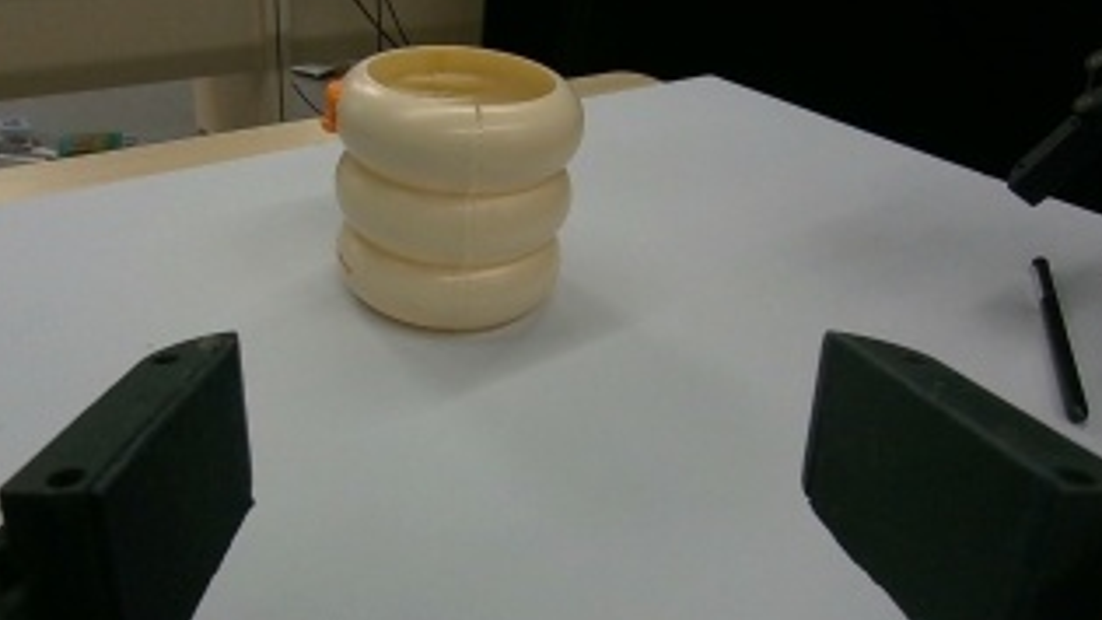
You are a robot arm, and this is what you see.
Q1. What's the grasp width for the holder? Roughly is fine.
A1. 4 inches

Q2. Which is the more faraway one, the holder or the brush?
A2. The brush

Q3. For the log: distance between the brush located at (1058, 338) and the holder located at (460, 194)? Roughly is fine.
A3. 12 inches

